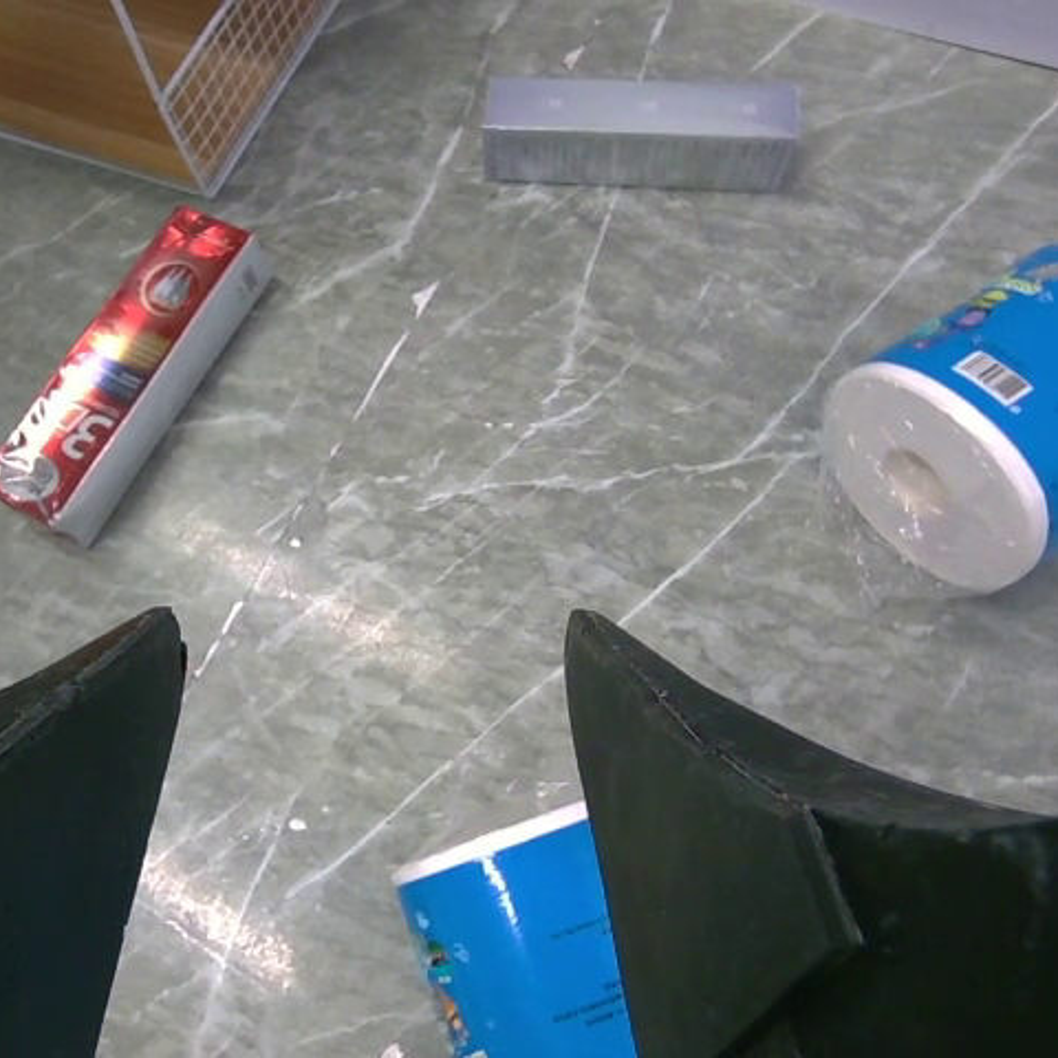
Input: Which one is less deep in the scene, the blue-and-white paper towel roll @ <508, 913> or the grey bar @ <552, 131>?
Output: blue-and-white paper towel roll
Input: I'm curious how long the grey bar @ <552, 131> is. Use cm. Leave out the unit.
Output: 16.7
Input: What's the spatial distance between the grey bar @ <552, 131> and the blue-and-white paper towel roll @ <508, 913> (cm)? Leave out the unit.
Output: 39.9
